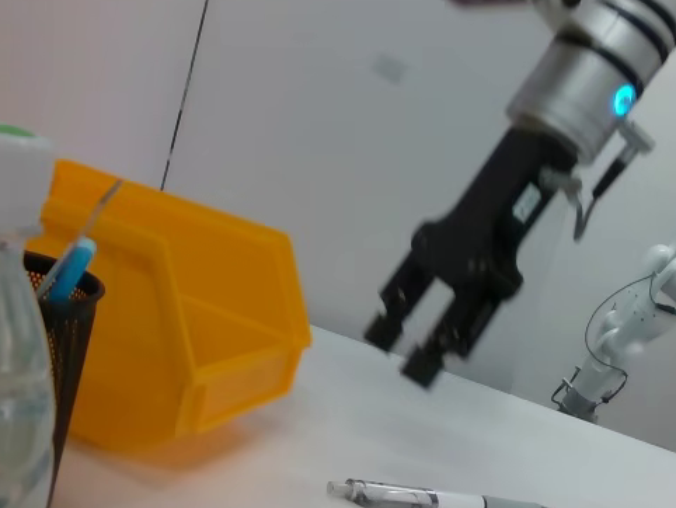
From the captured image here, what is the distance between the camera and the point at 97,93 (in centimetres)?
72.4

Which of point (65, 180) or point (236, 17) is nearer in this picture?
point (65, 180)

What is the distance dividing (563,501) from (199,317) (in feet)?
0.86

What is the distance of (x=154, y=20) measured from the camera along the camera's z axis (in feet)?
2.53

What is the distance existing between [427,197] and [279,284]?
1.073 ft

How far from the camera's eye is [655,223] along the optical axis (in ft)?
7.08

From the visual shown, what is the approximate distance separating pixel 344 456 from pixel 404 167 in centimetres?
37.0

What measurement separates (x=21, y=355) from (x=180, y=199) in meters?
0.39

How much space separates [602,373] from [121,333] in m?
1.59

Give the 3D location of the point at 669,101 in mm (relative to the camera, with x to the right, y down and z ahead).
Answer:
(807, -371, 2089)

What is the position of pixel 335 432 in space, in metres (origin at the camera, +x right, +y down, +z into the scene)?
(-0.001, 0.119, 0.566)

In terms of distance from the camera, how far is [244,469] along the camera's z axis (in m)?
0.47

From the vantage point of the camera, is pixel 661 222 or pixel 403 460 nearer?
pixel 403 460

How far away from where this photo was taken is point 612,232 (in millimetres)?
2179

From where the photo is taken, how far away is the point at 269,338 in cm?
53.1

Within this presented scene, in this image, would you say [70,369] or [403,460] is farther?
[403,460]

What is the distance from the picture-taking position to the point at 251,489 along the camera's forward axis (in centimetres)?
45.2

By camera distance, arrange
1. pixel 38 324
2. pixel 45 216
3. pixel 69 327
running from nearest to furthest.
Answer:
pixel 38 324
pixel 69 327
pixel 45 216

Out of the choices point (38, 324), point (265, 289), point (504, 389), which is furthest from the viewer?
point (504, 389)

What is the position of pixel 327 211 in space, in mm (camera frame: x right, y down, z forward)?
(-10, -43, 847)

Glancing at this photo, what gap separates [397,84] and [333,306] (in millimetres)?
227

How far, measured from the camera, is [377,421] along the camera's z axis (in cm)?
60.6

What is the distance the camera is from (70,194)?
58.3cm
